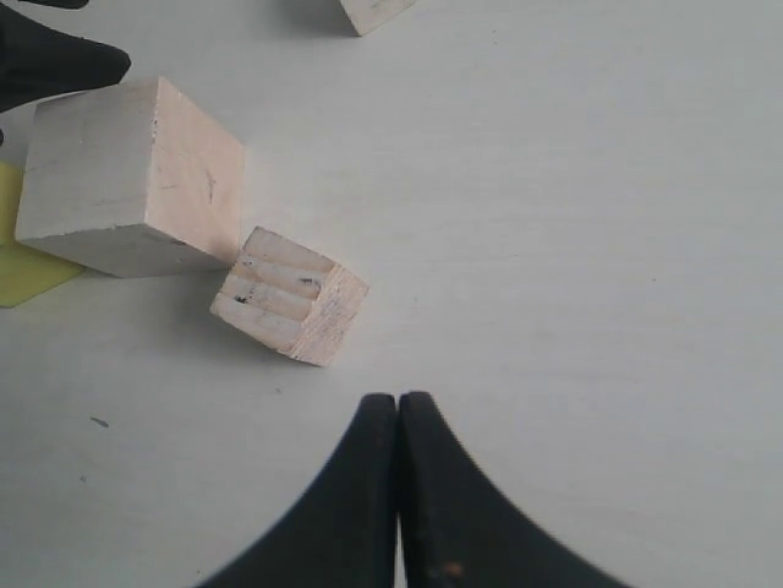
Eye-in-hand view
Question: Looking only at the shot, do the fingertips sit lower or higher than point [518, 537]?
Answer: Higher

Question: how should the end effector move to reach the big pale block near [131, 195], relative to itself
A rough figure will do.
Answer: Left by 12 centimetres, up by 1 centimetre, forward by 18 centimetres

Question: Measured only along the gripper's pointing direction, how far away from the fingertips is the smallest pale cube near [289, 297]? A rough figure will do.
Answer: 16 centimetres

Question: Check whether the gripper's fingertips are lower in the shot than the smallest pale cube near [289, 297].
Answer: Yes

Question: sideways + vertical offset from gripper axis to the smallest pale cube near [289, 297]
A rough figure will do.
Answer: Left by 5 centimetres, down by 4 centimetres

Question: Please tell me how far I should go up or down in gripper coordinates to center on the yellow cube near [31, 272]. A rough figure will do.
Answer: Down by 6 centimetres

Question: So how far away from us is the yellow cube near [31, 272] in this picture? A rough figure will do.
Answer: 37 centimetres

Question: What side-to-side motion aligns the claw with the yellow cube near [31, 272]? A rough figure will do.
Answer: Left by 22 centimetres

